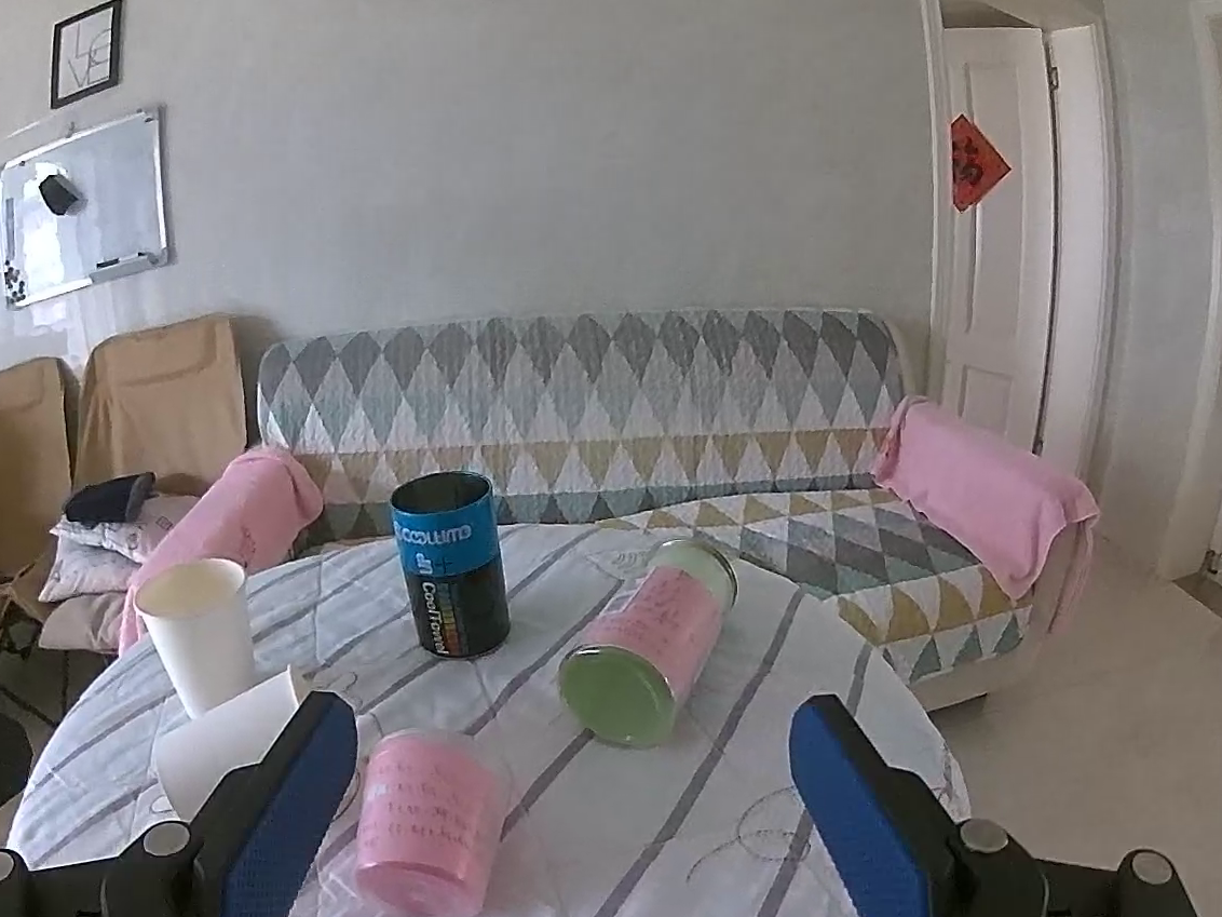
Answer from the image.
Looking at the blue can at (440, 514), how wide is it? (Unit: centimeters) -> 6.0 cm
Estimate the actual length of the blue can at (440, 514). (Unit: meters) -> 0.121 m
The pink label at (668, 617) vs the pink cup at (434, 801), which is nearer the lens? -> the pink cup
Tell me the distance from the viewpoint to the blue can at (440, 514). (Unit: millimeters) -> 380 mm
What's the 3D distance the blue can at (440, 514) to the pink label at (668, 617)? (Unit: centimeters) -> 14.2 cm
